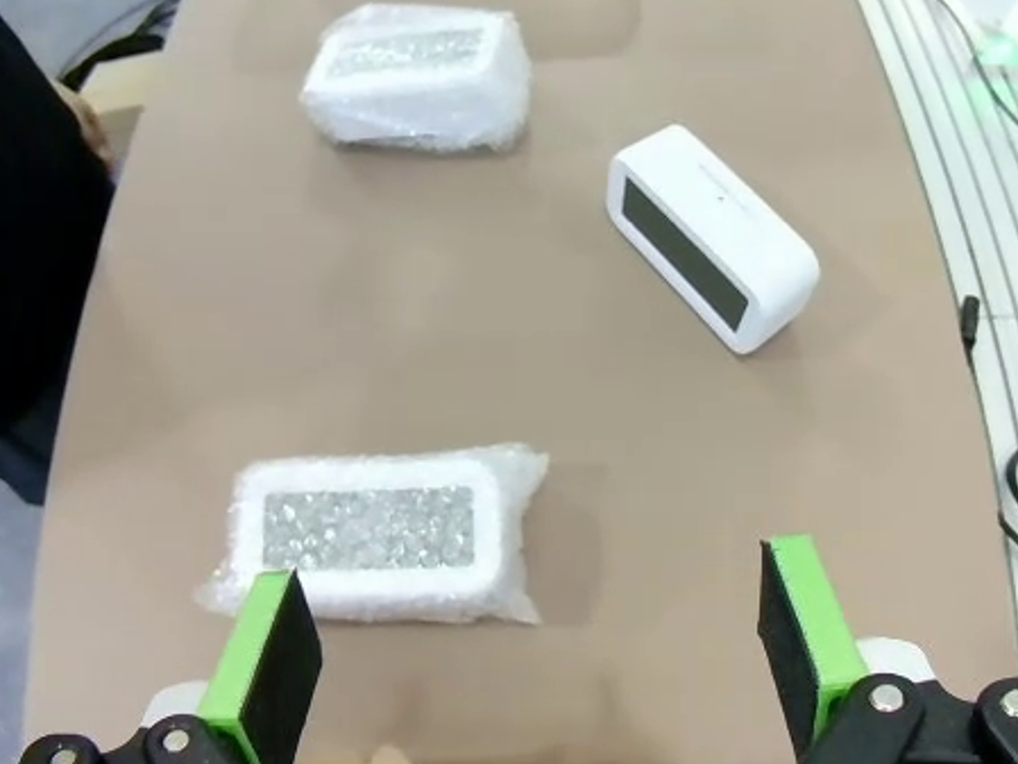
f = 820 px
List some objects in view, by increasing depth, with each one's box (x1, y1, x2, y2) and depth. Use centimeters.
bubble-wrapped white box: [200, 444, 546, 623], 39.8 cm
white digital clock: [605, 125, 818, 354], 43.7 cm
bubble-wrapped white box: [299, 5, 533, 154], 51.2 cm

